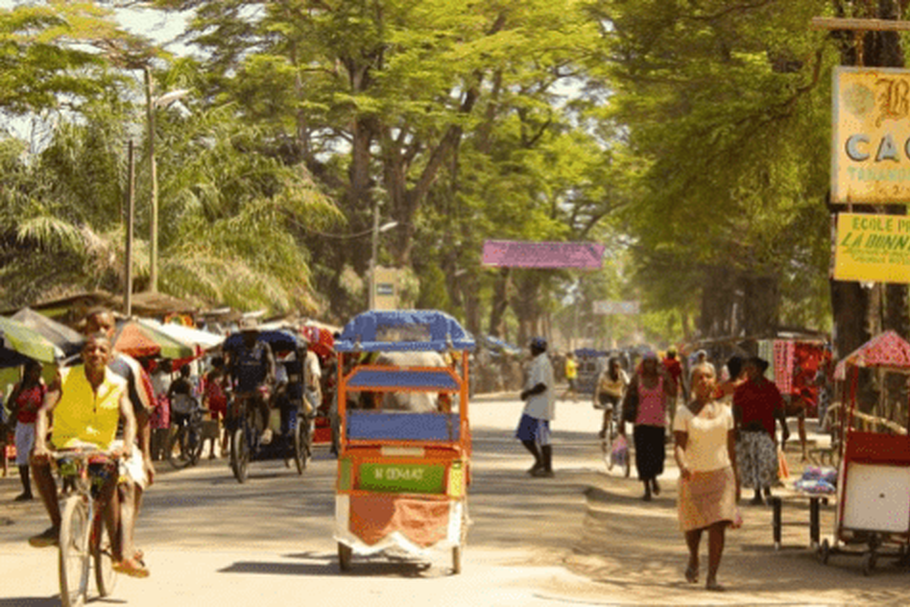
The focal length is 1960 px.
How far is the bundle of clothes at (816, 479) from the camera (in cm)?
1739.8
